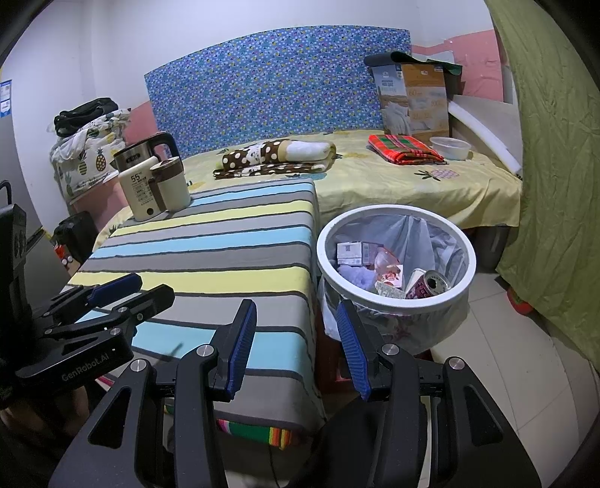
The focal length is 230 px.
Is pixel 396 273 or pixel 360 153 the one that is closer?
pixel 396 273

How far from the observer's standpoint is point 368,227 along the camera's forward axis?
1.344ft

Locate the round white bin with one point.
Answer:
(396, 298)

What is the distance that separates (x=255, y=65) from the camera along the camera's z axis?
1.157 m

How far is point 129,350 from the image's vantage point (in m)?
0.095

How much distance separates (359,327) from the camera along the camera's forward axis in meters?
0.093

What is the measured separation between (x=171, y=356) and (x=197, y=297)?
0.092 m

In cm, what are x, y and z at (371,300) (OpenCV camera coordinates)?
(8.6, 5.5, 23.6)

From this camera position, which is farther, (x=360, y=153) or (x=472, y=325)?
(x=360, y=153)

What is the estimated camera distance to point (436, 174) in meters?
0.700

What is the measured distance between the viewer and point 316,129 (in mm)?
1428

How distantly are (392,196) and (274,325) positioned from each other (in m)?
0.580

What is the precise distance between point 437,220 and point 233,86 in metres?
1.529

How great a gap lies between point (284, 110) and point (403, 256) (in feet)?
4.498

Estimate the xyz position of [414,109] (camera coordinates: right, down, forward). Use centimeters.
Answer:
(65.3, -74.7, 94.6)

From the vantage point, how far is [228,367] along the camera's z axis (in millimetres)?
72

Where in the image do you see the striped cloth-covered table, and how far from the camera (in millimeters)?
[210, 240], 402 millimeters

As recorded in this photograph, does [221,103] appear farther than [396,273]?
Yes

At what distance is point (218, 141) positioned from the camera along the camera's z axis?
1.474 m

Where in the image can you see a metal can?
(431, 284)
